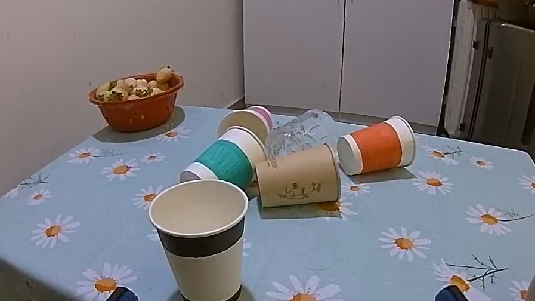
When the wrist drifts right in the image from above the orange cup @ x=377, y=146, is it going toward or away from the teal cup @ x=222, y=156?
Away from.
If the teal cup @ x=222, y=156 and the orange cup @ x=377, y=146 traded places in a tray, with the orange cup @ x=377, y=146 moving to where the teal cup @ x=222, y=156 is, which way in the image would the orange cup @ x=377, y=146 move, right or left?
Left.
